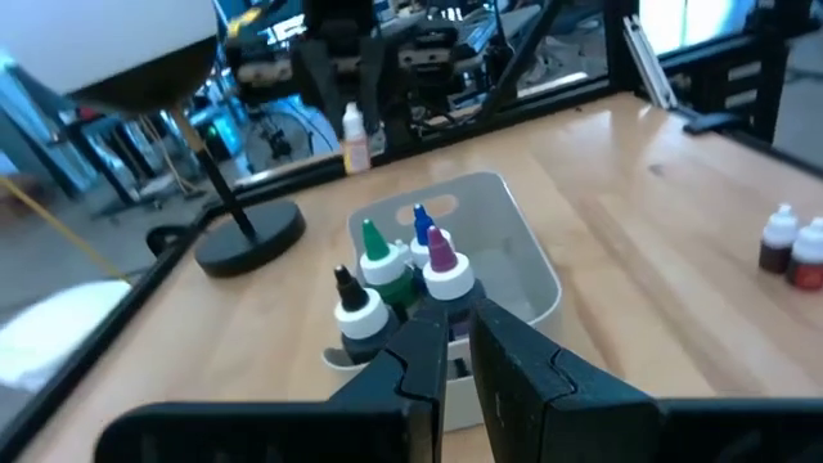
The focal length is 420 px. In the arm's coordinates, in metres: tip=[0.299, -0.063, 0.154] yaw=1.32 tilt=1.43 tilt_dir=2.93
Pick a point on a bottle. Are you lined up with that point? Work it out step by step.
Bottle: pixel (799, 272)
Spot straight below the gripper: below the image
Error right in the image ≈ 0.210 m
Error up in the image ≈ 0.139 m
Image right, in the arm's axes = (cos(yaw), sin(yaw)) = (cos(1.32), sin(1.32)) = (0.248, 0.969)
Image up, in the arm's axes = (-sin(yaw), cos(yaw)) = (-0.969, 0.248)
Move = error right × image right + error up × image up = 0.210 × (0.248, 0.969) + 0.139 × (-0.969, 0.248) = (-0.083, 0.238) m
New position = tip + move = (0.299, -0.063) + (-0.083, 0.238) = (0.216, 0.175) m
Distance to move = √((-0.083)² + 0.238²) = 0.252 m
Lined up (within 0.02 m)? 0.252 ≥ 0.02, so no
